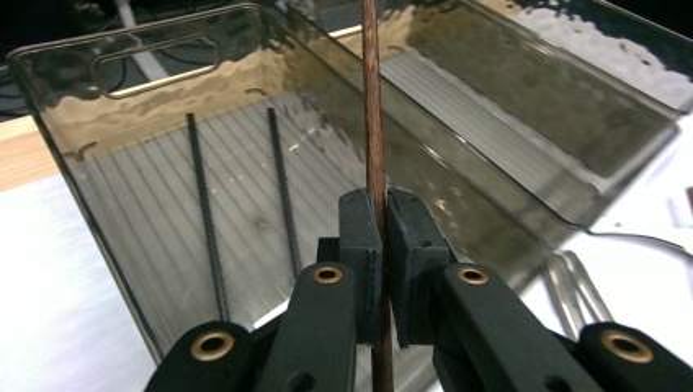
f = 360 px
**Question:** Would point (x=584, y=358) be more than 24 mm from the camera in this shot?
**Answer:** yes

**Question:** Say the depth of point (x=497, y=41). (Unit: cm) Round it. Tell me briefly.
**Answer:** The distance from the camera to point (x=497, y=41) is 31 cm.

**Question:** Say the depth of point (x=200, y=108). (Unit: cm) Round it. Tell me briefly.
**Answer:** Point (x=200, y=108) sits 29 cm from the camera.

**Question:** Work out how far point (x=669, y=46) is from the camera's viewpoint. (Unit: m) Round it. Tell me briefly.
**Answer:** In camera coordinates, point (x=669, y=46) has a depth of 0.35 m.

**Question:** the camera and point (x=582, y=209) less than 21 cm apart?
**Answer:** no

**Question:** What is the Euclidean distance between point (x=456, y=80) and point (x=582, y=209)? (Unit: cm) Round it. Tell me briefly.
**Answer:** A string stretched from point (x=456, y=80) to point (x=582, y=209) would measure 17 cm.

